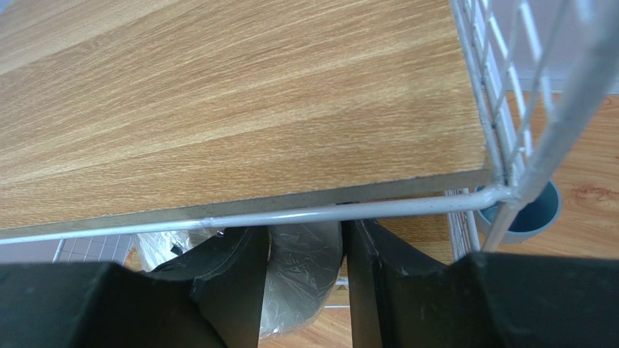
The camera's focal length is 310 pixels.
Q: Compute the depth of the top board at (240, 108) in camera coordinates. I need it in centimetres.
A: 8.6 centimetres
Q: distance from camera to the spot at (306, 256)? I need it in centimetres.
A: 12.5 centimetres
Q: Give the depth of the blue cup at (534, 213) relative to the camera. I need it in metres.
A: 0.351 metres
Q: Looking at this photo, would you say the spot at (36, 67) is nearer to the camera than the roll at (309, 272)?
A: Nope
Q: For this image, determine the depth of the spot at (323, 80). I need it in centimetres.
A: 7.8 centimetres
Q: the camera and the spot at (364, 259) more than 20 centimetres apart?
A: Nope
